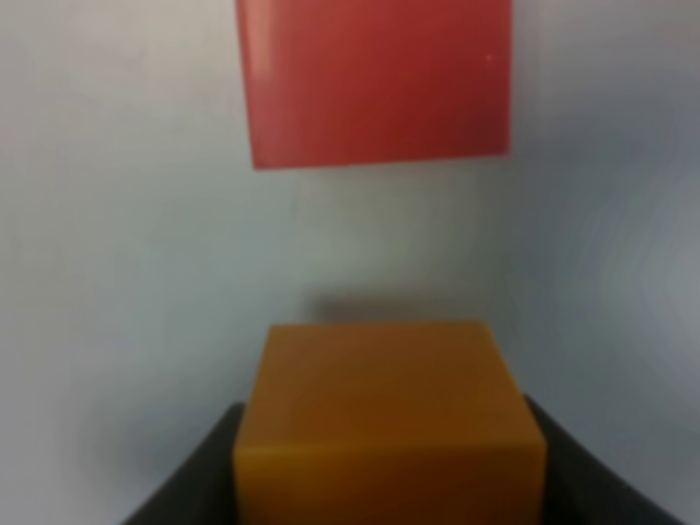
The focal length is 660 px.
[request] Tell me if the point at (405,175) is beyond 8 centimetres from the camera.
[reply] yes
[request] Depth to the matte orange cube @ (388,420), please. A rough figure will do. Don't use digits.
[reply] ten centimetres
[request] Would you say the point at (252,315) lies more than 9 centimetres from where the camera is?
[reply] yes
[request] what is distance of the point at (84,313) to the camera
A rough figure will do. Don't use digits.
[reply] fifteen centimetres
